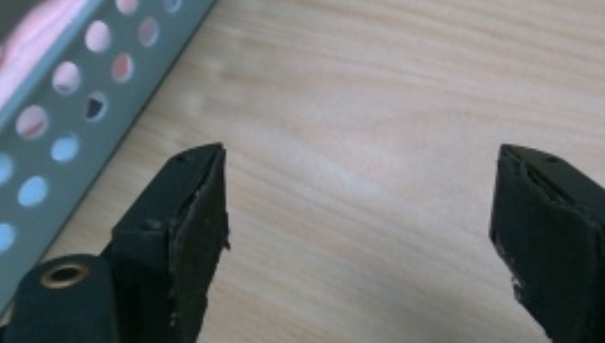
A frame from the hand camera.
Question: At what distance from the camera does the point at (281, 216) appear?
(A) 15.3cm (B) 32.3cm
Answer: A

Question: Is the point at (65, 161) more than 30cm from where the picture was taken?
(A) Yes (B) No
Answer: B

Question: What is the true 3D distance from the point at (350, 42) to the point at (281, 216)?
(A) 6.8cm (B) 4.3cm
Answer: A

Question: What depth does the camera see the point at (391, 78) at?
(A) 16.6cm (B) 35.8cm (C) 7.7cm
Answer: A

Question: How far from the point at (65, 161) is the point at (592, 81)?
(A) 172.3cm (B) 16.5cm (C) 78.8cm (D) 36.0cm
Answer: B

